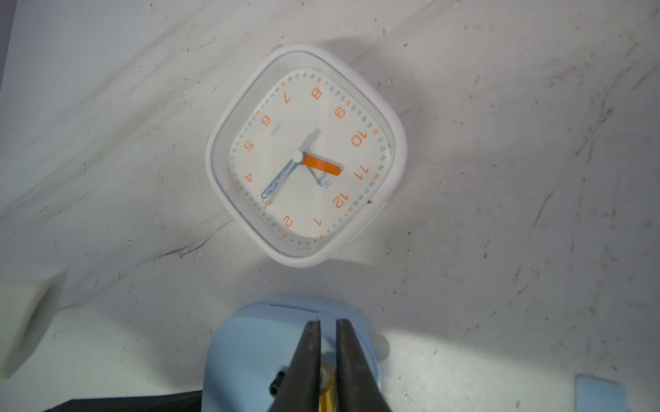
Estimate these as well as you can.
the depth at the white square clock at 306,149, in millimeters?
123mm.
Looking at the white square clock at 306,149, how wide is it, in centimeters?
9.0cm.
